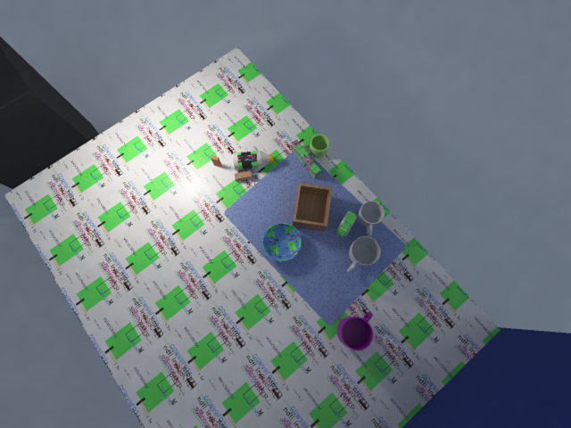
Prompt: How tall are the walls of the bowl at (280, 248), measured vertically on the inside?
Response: Approximately 3.3 cm.

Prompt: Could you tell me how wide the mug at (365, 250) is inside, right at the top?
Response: Approximately 8.6 cm.

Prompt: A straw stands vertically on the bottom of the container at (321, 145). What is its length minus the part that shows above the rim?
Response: Approximately 5.4 cm.

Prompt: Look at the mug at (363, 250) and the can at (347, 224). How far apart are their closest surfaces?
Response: Approximately 3.0 cm.

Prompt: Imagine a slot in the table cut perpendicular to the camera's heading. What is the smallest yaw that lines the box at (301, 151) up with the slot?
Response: Approximately 55°.

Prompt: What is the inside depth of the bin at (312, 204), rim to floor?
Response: Approximately 6.8 cm.

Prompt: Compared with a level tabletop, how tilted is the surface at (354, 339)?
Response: Approximately 0°.

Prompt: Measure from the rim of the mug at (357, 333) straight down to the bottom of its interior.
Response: Approximately 7.8 cm.

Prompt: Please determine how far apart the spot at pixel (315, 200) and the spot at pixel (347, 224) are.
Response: Approximately 15.7 cm.

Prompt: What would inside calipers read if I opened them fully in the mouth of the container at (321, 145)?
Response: Approximately 5.7 cm.

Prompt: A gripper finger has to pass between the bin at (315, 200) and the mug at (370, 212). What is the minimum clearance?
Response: Approximately 9.8 cm.

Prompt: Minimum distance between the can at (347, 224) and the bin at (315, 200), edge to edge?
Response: Approximately 3.2 cm.

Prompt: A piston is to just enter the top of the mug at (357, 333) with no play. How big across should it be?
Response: Approximately 8.4 cm.

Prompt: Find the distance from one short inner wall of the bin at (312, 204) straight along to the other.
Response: Approximately 11.4 cm.

